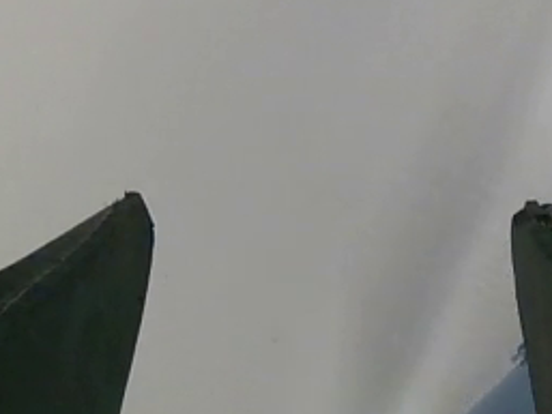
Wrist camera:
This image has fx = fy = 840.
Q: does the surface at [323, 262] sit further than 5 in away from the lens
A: yes
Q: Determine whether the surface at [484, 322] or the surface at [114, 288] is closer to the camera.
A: the surface at [114, 288]
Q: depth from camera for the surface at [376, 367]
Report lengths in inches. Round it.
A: about 13 in
